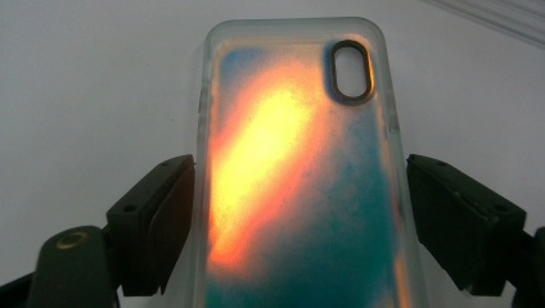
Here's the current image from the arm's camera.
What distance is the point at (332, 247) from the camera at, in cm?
8.4 centimetres
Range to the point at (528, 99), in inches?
4.7 inches
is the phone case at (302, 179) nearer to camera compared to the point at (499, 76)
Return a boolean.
true
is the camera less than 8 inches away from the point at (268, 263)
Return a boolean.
true
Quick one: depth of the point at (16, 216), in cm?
10.1 centimetres
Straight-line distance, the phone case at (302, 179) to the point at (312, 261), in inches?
1.0 inches
